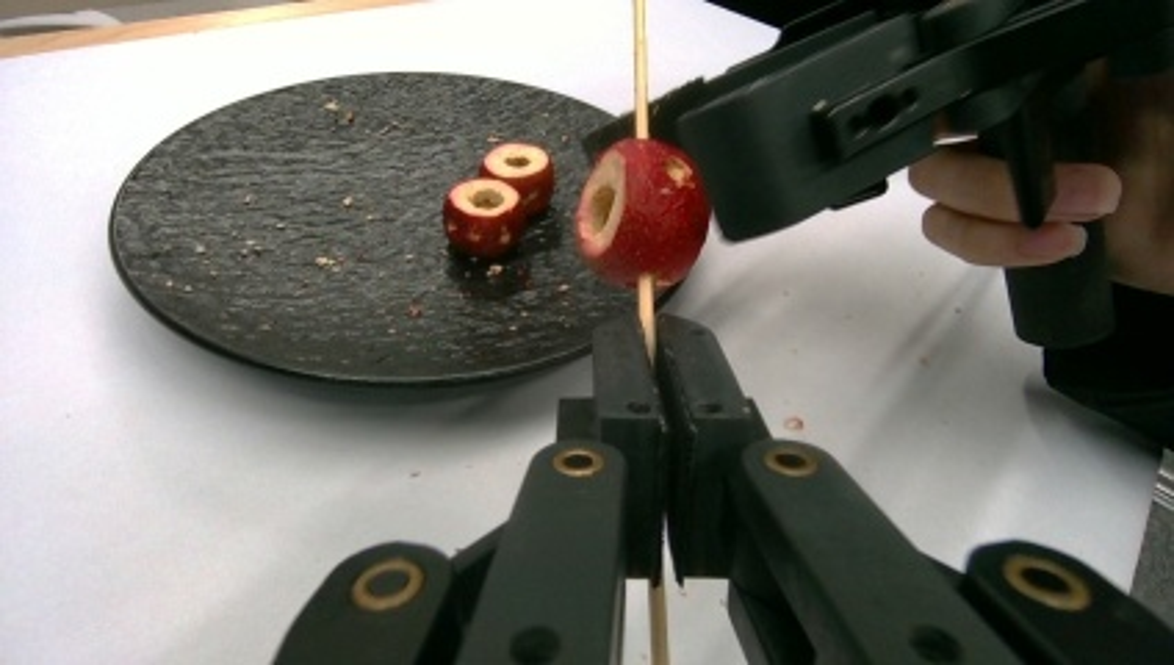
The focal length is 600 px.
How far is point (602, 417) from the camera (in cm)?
7.9
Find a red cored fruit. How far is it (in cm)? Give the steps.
Position in the image: (640, 214)
Edges: (643, 139), (643, 272)
Span in pixels = 272 - 139 = 133 px
Actual span ≈ 2.5 cm
Depth = focal length × actual span / span in pixels = 600 × 2.5 / 133 = 11.3 cm
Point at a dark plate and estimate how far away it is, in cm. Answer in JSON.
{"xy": [278, 242], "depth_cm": 21.2}
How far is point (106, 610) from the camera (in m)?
0.134
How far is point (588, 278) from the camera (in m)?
0.216
